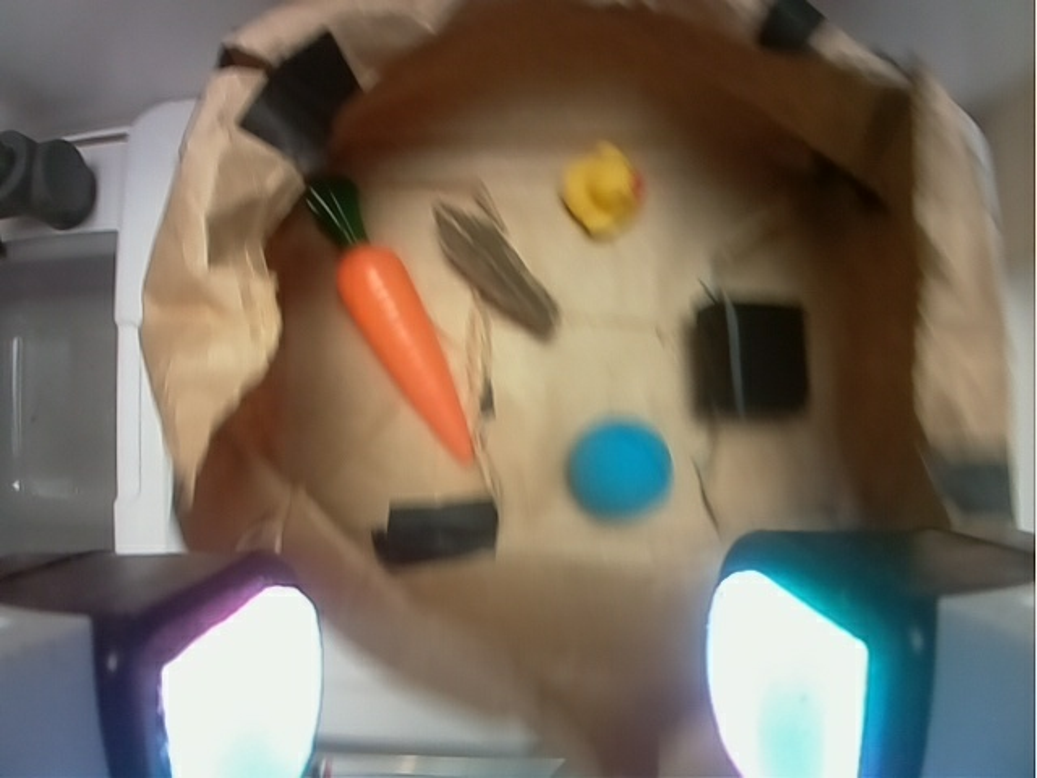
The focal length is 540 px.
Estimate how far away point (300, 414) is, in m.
0.238
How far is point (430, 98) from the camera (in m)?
0.219
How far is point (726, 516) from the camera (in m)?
0.229
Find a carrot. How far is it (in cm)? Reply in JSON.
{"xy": [376, 287], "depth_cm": 21.6}
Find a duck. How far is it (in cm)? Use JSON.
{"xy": [603, 190], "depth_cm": 22.0}
